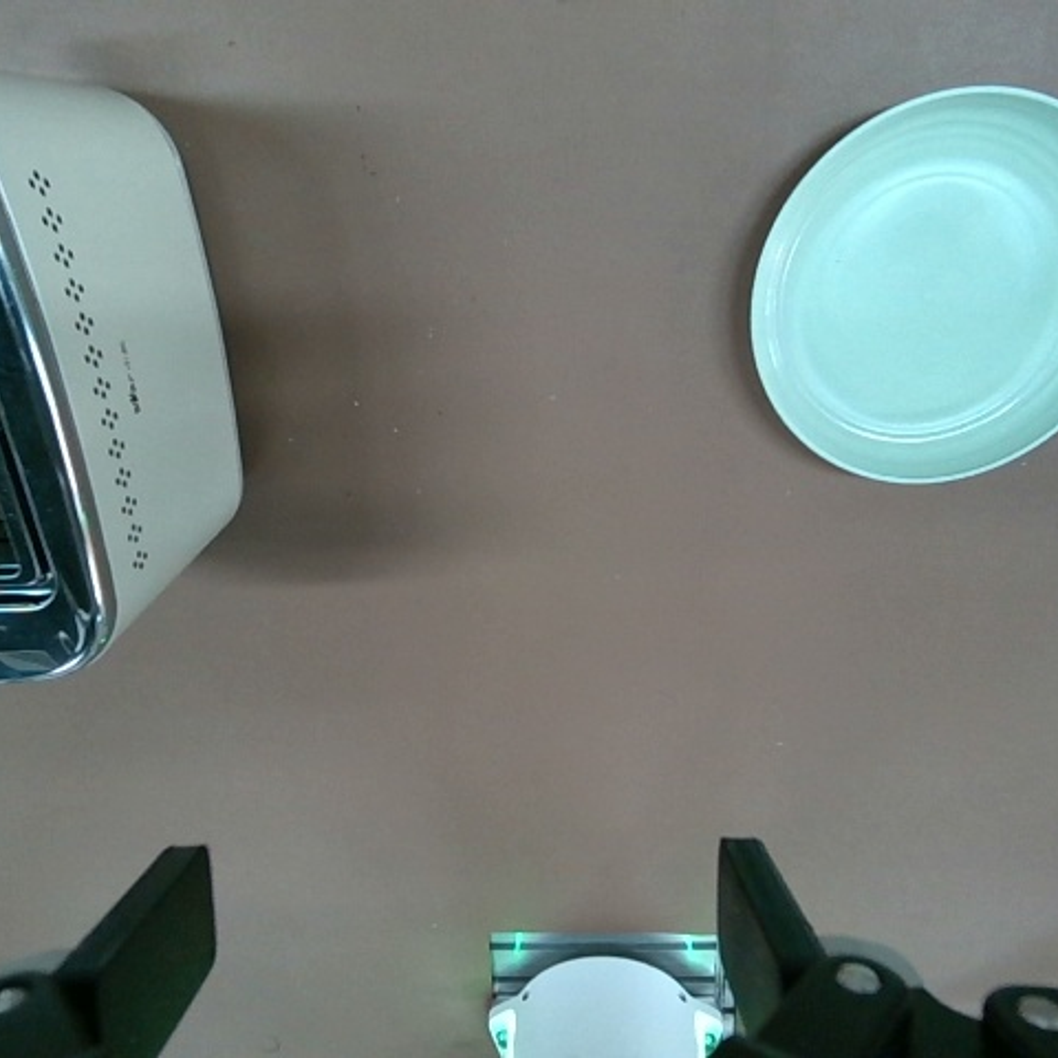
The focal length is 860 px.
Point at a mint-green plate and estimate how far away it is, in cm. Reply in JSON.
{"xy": [951, 281], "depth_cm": 45.2}
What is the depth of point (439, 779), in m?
0.616
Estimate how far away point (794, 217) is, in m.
0.433
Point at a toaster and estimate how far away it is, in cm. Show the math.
Pixel: (25, 439)
Endpoints: (27, 78), (27, 677)
Span in the image = 677 - 78 = 599 px
Actual span ~ 25.2 cm
Depth = focal length * actual span / span in the image = 860 * 25.2 / 599 = 36.2 cm
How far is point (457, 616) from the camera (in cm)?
55.9
